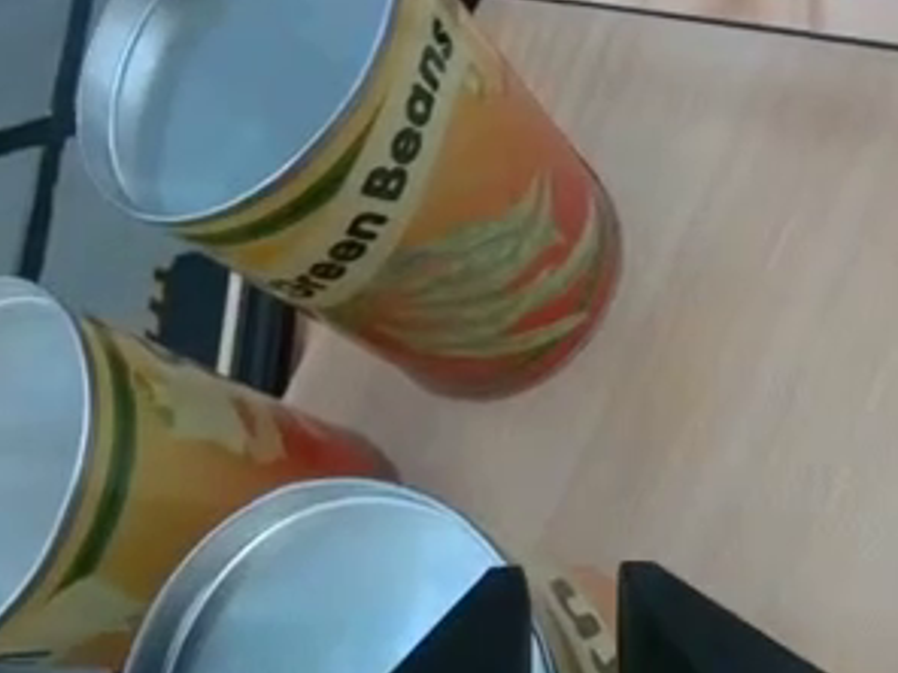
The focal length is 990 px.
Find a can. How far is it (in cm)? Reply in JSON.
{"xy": [320, 128], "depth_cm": 14.8}
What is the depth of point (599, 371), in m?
0.228
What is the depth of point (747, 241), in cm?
22.0
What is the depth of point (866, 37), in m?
0.222
